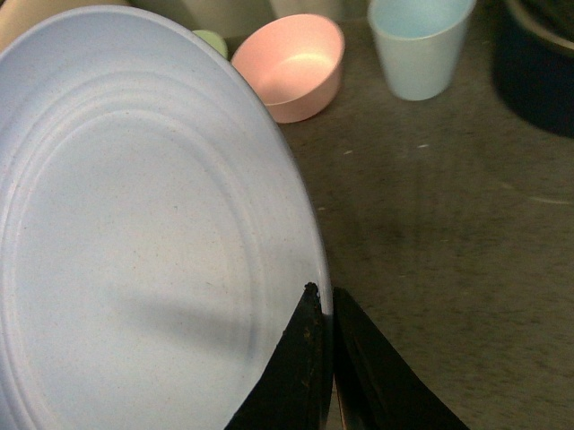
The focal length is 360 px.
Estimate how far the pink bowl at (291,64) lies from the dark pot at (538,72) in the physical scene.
9.3 in
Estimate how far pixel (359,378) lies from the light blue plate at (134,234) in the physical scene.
4.2 in
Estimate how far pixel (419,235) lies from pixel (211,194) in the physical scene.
8.0 in
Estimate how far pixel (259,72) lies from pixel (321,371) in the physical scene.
14.7 in
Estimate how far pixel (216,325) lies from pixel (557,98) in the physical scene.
11.1 in
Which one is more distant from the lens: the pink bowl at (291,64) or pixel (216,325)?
The pink bowl at (291,64)
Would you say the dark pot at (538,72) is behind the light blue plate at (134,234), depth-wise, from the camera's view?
Yes
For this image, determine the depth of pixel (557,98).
10.0 in
